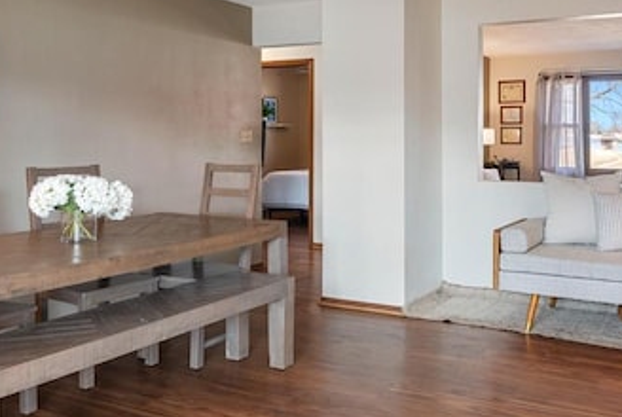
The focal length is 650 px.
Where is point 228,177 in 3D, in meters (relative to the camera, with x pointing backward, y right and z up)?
(-5.71, -0.68, 0.29)

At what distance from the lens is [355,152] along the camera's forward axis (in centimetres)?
459

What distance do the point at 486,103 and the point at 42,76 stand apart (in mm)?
5990

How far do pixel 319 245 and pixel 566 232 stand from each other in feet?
11.0

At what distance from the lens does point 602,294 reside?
366cm

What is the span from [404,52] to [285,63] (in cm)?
302

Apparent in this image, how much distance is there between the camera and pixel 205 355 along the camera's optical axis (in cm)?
378

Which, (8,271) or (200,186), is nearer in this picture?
(8,271)

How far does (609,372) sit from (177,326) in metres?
2.14

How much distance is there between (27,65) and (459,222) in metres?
3.14

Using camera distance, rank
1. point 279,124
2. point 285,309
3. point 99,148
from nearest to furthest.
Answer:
1. point 285,309
2. point 99,148
3. point 279,124

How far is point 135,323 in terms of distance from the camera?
2.76 metres

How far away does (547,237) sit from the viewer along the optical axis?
4.17 m

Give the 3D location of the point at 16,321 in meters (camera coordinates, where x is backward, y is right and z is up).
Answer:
(-2.89, -1.17, -0.44)

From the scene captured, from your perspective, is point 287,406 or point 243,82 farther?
point 243,82

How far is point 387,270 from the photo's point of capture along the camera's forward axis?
178 inches

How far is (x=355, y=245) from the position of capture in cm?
467

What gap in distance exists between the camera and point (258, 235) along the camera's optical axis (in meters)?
3.25

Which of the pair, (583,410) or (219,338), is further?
(219,338)

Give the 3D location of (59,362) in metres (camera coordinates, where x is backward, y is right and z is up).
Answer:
(-2.44, -0.84, -0.51)

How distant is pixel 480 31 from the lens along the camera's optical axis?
474cm

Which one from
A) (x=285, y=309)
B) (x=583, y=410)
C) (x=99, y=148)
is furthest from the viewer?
(x=99, y=148)

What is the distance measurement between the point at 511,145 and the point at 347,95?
476 cm
